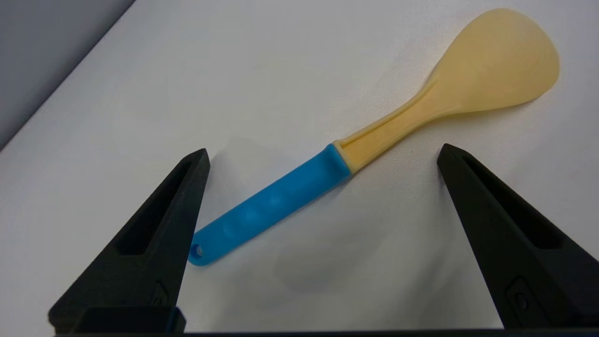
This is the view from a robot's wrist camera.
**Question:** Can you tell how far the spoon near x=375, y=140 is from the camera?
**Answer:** 11.5 cm.

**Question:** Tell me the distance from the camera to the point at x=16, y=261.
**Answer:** 13.1 cm.

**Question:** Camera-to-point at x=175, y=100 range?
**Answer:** 13.0 cm.

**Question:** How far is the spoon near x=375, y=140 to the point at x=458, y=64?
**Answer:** 4.3 cm.

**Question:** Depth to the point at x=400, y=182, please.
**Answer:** 11.8 cm.

